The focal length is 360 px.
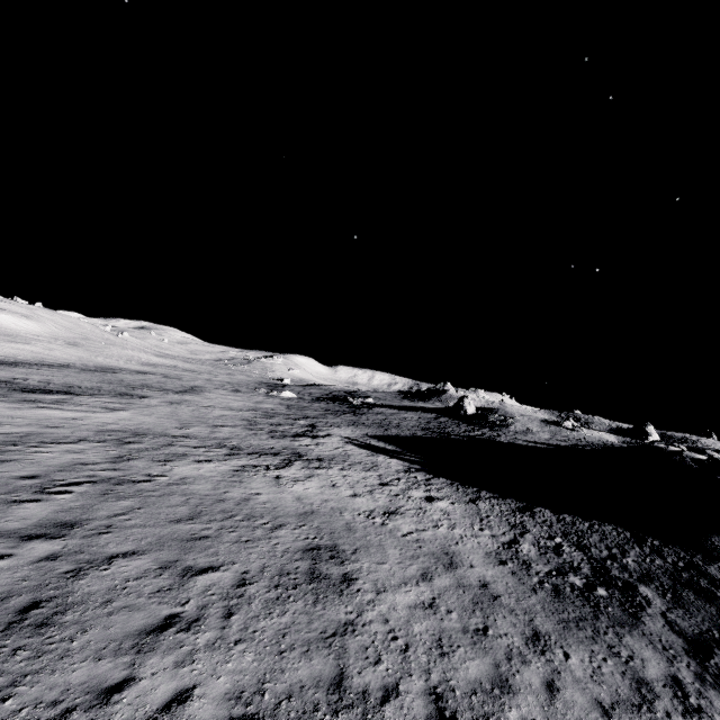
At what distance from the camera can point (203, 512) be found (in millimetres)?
14016

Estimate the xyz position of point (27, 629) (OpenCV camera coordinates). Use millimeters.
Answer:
(-6662, 5400, 7215)

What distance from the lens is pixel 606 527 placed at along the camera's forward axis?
20.3 metres

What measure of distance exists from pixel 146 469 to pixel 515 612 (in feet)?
54.2

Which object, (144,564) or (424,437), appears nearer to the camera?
(144,564)

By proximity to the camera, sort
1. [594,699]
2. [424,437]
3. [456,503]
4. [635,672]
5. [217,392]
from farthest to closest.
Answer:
1. [217,392]
2. [424,437]
3. [456,503]
4. [635,672]
5. [594,699]

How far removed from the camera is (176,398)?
41.5 metres

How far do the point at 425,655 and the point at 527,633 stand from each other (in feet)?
12.2

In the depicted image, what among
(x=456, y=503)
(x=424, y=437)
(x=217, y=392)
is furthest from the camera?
(x=217, y=392)

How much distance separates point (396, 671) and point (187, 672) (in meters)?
4.43

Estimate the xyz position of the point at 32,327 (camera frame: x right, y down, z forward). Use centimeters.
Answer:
(-6291, -615, 6906)

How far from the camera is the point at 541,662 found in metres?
9.38

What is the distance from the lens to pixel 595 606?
12.7 metres

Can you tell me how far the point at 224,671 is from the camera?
7.20m

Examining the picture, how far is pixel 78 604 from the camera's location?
8117 millimetres

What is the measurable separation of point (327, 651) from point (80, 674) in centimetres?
477

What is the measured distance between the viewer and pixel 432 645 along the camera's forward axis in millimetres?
9203

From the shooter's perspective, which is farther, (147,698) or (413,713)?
(413,713)

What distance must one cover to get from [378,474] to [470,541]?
32.0 feet

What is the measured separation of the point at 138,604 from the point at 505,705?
28.1ft

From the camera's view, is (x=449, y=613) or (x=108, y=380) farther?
(x=108, y=380)

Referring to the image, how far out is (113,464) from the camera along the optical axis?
17109 millimetres

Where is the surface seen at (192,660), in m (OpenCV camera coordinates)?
(-3.38, 6.09, 7.29)
